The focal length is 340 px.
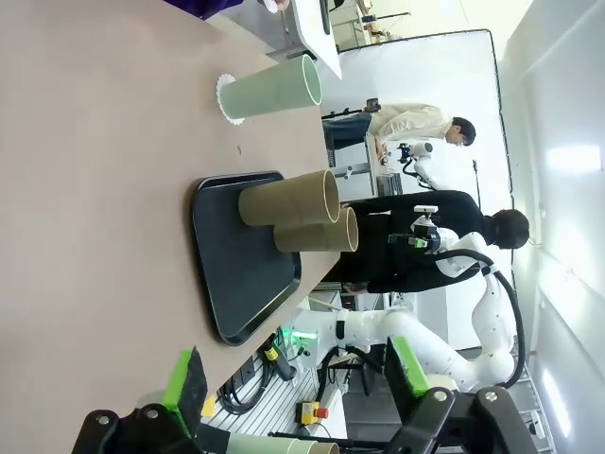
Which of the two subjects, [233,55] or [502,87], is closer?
[233,55]

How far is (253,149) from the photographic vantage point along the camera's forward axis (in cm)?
64.8

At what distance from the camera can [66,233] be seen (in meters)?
0.276

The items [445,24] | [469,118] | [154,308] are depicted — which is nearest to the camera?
[154,308]

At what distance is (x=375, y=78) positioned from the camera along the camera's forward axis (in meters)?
3.165

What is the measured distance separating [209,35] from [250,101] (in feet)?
0.502

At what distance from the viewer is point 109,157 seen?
0.331 meters

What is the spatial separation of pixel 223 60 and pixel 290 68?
15.6 cm

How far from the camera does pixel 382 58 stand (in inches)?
121.35

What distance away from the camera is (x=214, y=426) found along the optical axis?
657 mm

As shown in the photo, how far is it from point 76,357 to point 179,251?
0.656 feet

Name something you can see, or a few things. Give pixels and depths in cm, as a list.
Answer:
- coaster [227,80]: 57.4 cm

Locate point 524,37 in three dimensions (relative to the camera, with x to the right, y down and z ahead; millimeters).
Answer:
(2476, -2145, 2778)

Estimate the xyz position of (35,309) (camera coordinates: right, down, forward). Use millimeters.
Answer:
(-236, 70, 233)

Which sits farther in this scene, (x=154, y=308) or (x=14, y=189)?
(x=154, y=308)

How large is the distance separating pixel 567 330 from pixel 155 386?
12.408 feet

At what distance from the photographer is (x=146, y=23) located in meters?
0.377

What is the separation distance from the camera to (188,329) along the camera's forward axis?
0.429 metres
